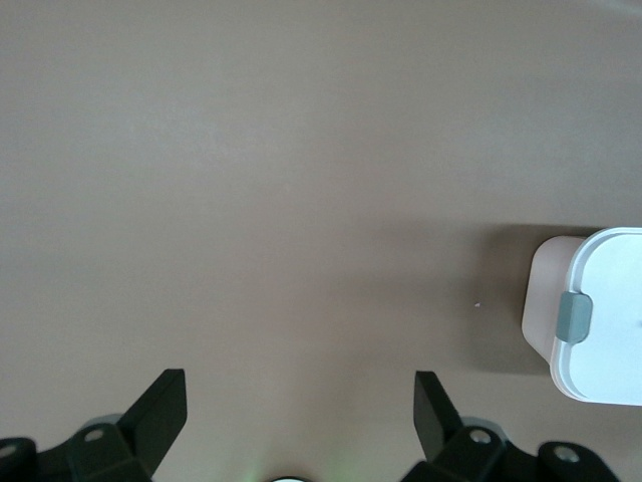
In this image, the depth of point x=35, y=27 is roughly 57 cm.
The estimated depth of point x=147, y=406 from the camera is 12 cm.
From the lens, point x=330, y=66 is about 58 cm away.
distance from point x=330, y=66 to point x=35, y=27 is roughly 43 cm
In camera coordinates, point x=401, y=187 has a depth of 62 cm.
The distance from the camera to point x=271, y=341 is 66 cm.
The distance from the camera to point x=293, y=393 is 68 cm.
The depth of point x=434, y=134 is 60 cm.
